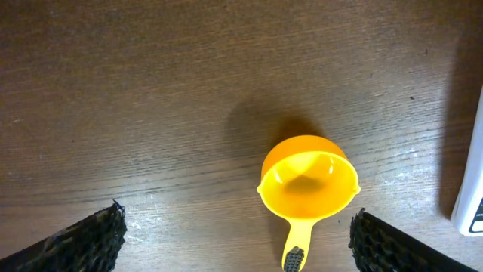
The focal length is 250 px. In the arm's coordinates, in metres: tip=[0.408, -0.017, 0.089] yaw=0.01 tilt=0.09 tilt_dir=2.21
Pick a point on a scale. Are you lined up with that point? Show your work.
Scale: at (466, 216)
Going straight down, the gripper lands at: (247, 132)
Gap right in the image: about 0.171 m
Gap up in the image: about -0.058 m
Image right, in the arm's axes = (cos(yaw), sin(yaw)) = (cos(0.01), sin(0.01)) = (1.000, 0.010)
Image up, in the arm's axes = (-sin(yaw), cos(yaw)) = (-0.010, 1.000)
Move = gap right * image right + gap up * image up = 0.171 * (1.000, 0.010) + (-0.058) * (-0.010, 1.000) = (0.172, -0.056) m
Goal = tip + move = (0.408, -0.017) + (0.172, -0.056) = (0.580, -0.073) m
Distance to move = sqrt(0.172^2 + (-0.056)^2) = 0.181 m
Lined up (within 0.02 m)? 0.181 >= 0.02, so no
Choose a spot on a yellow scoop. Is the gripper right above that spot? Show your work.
Yellow scoop: at (307, 188)
Going straight down, the gripper lands at: (247, 132)
Gap right in the image: about 0.049 m
Gap up in the image: about -0.042 m
Image right, in the arm's axes = (cos(yaw), sin(yaw)) = (cos(0.01), sin(0.01)) = (1.000, 0.010)
Image up, in the arm's axes = (-sin(yaw), cos(yaw)) = (-0.010, 1.000)
Move = gap right * image right + gap up * image up = 0.049 * (1.000, 0.010) + (-0.042) * (-0.010, 1.000) = (0.049, -0.042) m
Goal = tip + move = (0.408, -0.017) + (0.049, -0.042) = (0.457, -0.059) m
Distance to move = sqrt(0.049^2 + (-0.042)^2) = 0.065 m
Lined up (within 0.02 m)? 0.065 >= 0.02, so no
